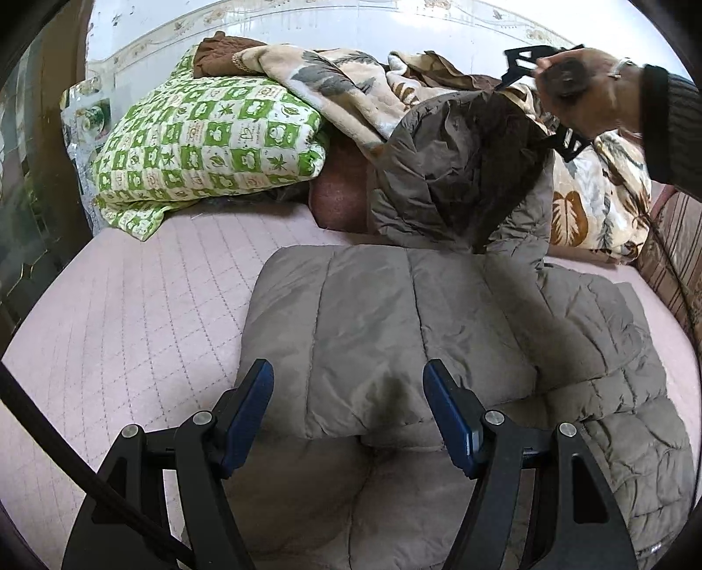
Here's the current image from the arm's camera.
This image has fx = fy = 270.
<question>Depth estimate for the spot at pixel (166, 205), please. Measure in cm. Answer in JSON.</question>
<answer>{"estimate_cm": 39.7}</answer>
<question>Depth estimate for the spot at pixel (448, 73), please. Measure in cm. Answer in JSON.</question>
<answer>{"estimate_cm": 38.5}</answer>
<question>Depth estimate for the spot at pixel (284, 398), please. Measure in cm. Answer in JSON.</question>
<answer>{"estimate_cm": 14.9}</answer>
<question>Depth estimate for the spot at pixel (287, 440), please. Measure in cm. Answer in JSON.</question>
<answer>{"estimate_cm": 14.7}</answer>
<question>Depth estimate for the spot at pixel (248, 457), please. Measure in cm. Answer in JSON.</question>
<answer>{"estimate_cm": 13.5}</answer>
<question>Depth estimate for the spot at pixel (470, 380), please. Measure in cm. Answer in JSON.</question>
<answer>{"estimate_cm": 14.6}</answer>
